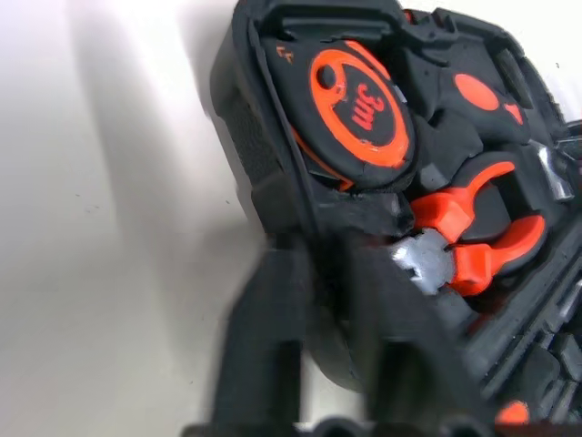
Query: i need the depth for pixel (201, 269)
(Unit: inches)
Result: 4.2 inches
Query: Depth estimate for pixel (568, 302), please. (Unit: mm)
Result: 146 millimetres
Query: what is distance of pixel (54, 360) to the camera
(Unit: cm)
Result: 8.4 centimetres
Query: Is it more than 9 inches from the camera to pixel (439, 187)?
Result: no
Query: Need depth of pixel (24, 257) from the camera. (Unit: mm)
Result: 86 millimetres
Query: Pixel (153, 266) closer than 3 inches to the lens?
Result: no
